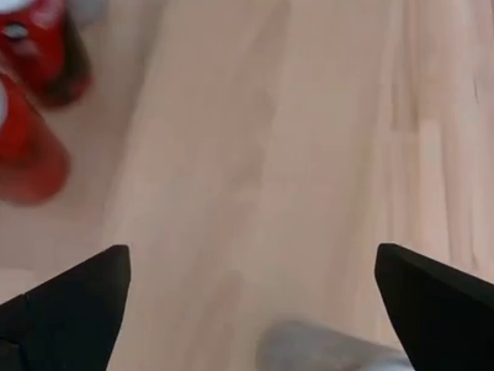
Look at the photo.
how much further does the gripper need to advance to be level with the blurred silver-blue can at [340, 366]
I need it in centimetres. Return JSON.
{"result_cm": 3.7}
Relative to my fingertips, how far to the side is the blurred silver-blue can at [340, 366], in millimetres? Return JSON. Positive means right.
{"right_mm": 41}
